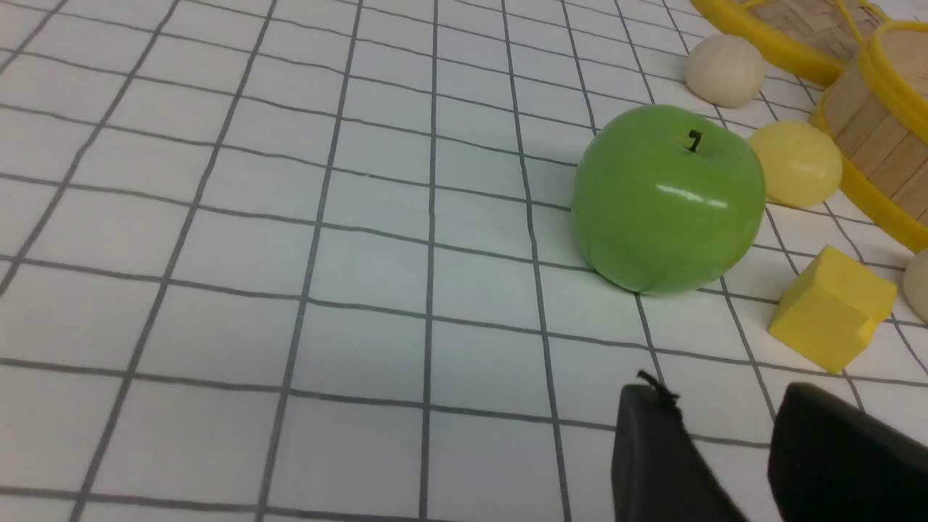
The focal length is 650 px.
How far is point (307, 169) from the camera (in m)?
0.282
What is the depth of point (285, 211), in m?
0.261
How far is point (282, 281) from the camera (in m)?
0.237
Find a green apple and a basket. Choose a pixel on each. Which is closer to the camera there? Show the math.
Green apple: at (668, 185), depth ≈ 24.3 cm
Basket: at (871, 111), depth ≈ 38.3 cm
Depths: 24.3 < 38.3
Answer: green apple
